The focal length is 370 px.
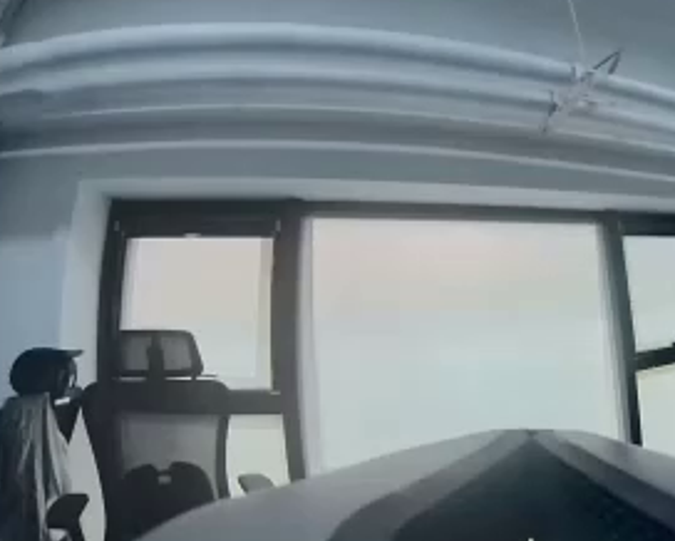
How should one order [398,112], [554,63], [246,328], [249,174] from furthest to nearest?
1. [246,328]
2. [249,174]
3. [398,112]
4. [554,63]

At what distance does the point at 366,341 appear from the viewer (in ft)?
5.95

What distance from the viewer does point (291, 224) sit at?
6.126 feet

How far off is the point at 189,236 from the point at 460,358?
4.684ft

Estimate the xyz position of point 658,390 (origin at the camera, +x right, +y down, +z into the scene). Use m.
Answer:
(1.707, 0.759, 1.527)

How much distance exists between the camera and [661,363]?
151.8 centimetres

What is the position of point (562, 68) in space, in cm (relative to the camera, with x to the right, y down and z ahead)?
(71.2, -72.1, 102.1)

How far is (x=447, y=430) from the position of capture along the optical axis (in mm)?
1697

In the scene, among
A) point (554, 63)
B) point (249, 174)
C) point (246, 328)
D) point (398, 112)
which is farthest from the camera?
point (246, 328)

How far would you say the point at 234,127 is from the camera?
1.68 m

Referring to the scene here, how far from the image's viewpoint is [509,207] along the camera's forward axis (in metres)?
1.78

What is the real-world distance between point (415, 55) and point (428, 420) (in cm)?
154.5

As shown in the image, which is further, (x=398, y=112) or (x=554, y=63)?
(x=398, y=112)

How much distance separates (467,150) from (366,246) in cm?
68.1

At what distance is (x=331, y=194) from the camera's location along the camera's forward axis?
180.7cm

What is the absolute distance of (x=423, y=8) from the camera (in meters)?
1.60

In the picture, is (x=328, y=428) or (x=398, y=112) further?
(x=328, y=428)

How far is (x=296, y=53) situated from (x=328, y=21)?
0.68 metres

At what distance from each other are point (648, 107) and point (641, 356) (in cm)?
136.1

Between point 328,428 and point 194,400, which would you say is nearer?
point 194,400

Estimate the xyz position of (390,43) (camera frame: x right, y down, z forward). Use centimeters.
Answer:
(11.5, -70.7, 108.2)

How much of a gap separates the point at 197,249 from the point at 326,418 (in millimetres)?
990

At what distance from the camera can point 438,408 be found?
1720 mm
